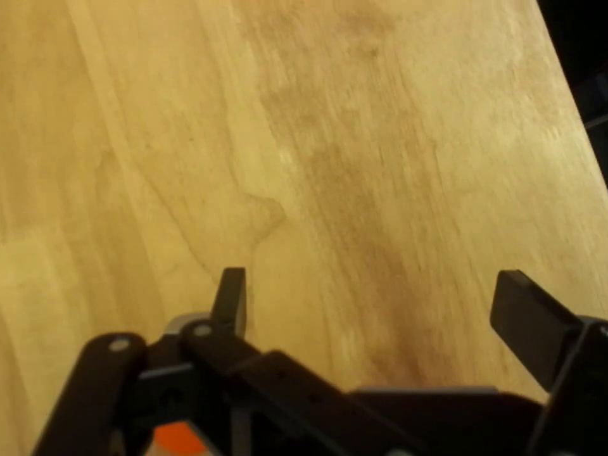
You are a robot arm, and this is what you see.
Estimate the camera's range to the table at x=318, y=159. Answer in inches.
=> 9.1 in
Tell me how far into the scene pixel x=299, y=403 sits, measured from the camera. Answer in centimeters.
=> 8.3 cm
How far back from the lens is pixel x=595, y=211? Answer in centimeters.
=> 23.1 cm
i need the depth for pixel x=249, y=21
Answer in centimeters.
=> 23.3 cm
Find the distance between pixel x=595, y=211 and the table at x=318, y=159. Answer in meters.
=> 0.136 m
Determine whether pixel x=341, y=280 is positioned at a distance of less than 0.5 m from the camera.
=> Yes
